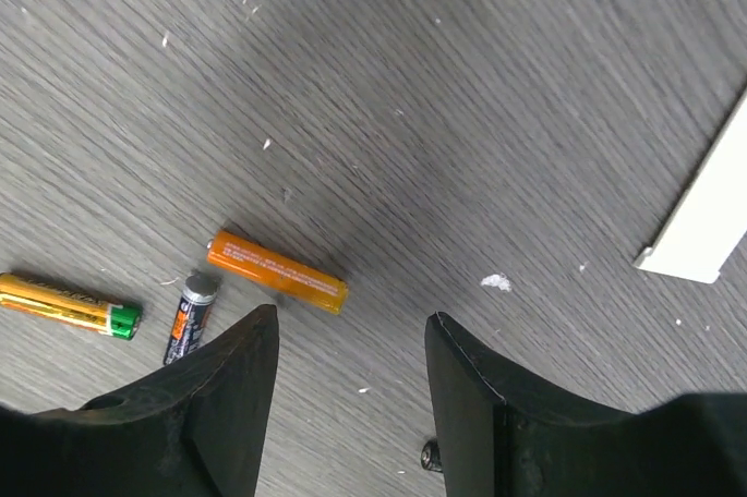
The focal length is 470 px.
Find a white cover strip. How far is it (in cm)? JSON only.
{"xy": [733, 180], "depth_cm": 13.4}
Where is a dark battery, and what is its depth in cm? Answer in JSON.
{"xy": [190, 316], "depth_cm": 14.6}
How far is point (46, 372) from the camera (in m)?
0.167
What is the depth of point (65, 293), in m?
0.146
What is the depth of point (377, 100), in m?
0.124
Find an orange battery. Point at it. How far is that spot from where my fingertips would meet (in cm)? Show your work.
Where the fingertips would meet: at (350, 316), depth ≈ 14.9 cm
Orange battery: at (278, 271), depth ≈ 14.0 cm
Forward = object depth − fingertip depth = 14.0 − 14.9 = -0.9 cm
Right of the fingertips ≈ -2.1 cm
Down from the fingertips ≈ -1.4 cm
Straight-line distance = √(forward² + right² + down²) = √((-0.9)² + (-2.1)² + (-1.4)²) = 2.7 cm
